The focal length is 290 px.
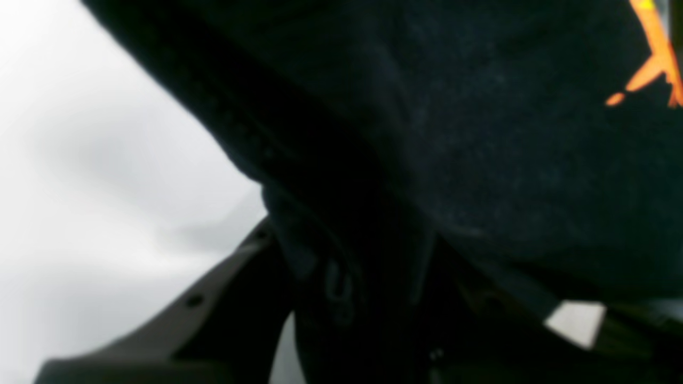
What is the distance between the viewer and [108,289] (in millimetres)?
131

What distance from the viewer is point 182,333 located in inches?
2.03

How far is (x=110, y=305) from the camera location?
13.2 cm

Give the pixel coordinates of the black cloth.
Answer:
[481, 150]
